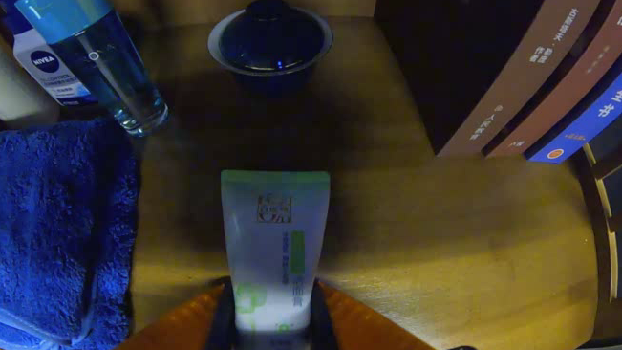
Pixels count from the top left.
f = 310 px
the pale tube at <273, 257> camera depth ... 0.12 meters
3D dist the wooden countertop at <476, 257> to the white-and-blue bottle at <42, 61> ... 0.31 meters
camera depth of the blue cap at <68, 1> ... 0.08 meters
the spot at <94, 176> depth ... 0.13 meters
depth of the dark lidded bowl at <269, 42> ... 0.16 meters
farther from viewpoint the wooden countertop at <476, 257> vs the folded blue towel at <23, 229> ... The wooden countertop
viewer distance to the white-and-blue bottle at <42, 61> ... 0.14 meters
